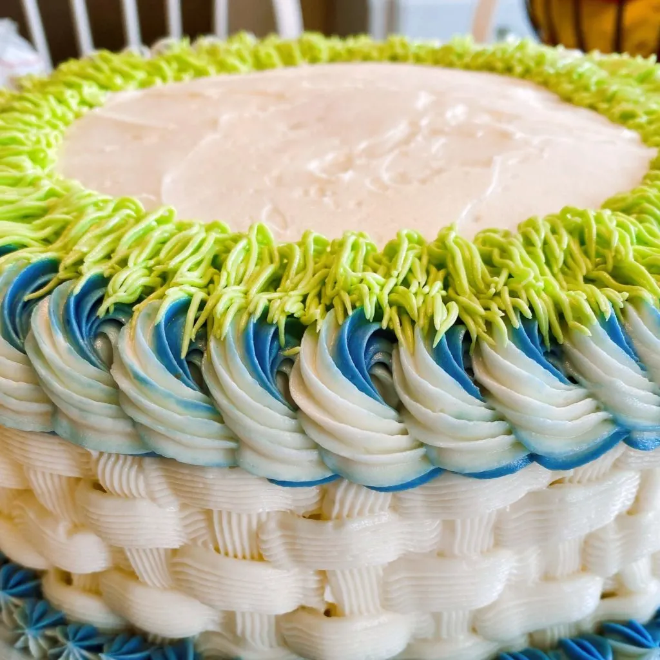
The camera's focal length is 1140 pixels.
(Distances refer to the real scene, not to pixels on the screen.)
The spot at pixel <355, 419> lies at a distance from the spot at pixel <452, 506> of about 3 cm.
The distance separating the swirl of blue icing at <356, 405> and the spot at pixel <272, 543> is roughly 4 cm.
The z-distance from the camera to the swirl of blue icing at <356, 405> is 25 cm.
